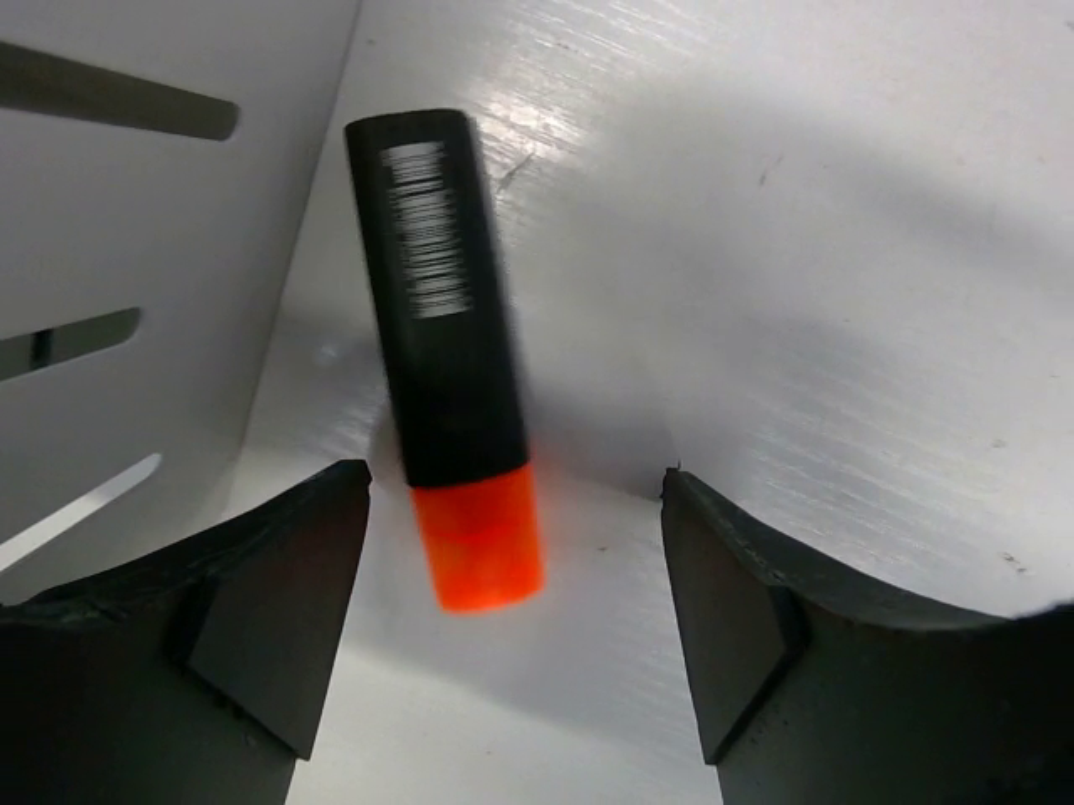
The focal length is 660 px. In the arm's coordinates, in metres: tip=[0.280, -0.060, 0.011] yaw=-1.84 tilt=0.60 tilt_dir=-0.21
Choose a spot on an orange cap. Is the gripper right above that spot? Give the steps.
Orange cap: pixel (484, 537)
Spot straight below the gripper: (510, 482)
Gap right in the image ≈ -0.005 m
Gap up in the image ≈ -0.010 m
Image right, in the arm's axes = (cos(yaw), sin(yaw)) = (cos(-1.84), sin(-1.84)) = (-0.266, -0.964)
Image up, in the arm's axes = (-sin(yaw), cos(yaw)) = (0.964, -0.266)
Move = gap right * image right + gap up * image up = -0.005 * (-0.266, -0.964) + (-0.010) * (0.964, -0.266) = (-0.008, 0.007) m
Target = tip + move = (0.280, -0.060) + (-0.008, 0.007) = (0.272, -0.053) m
Distance to move = sqrt((-0.008)^2 + 0.007^2) = 0.011 m
Lined up (within 0.02 m)? 0.011 < 0.02, so yes
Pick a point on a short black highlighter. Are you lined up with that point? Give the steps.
Short black highlighter: pixel (433, 302)
Spot straight below the gripper: (510, 482)
Gap right in the image ≈ -0.014 m
Gap up in the image ≈ 0.041 m
Image right, in the arm's axes = (cos(yaw), sin(yaw)) = (cos(-1.84), sin(-1.84)) = (-0.266, -0.964)
Image up, in the arm's axes = (-sin(yaw), cos(yaw)) = (0.964, -0.266)
Move = gap right * image right + gap up * image up = -0.014 * (-0.266, -0.964) + 0.041 * (0.964, -0.266) = (0.043, 0.003) m
Target = tip + move = (0.280, -0.060) + (0.043, 0.003) = (0.323, -0.057) m
Distance to move = sqrt(0.043^2 + 0.003^2) = 0.043 m
Lined up (within 0.02 m)? 0.043 >= 0.02, so no
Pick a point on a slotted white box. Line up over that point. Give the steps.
Slotted white box: pixel (118, 252)
Spot straight below the gripper: (510, 482)
Gap right in the image ≈ -0.049 m
Gap up in the image ≈ 0.052 m
Image right, in the arm's axes = (cos(yaw), sin(yaw)) = (cos(-1.84), sin(-1.84)) = (-0.266, -0.964)
Image up, in the arm's axes = (-sin(yaw), cos(yaw)) = (0.964, -0.266)
Move = gap right * image right + gap up * image up = -0.049 * (-0.266, -0.964) + 0.052 * (0.964, -0.266) = (0.063, 0.033) m
Target = tip + move = (0.280, -0.060) + (0.063, 0.033) = (0.343, -0.027) m
Distance to move = sqrt(0.063^2 + 0.033^2) = 0.071 m
Lined up before the move (within 0.02 m)? 0.071 >= 0.02, so no
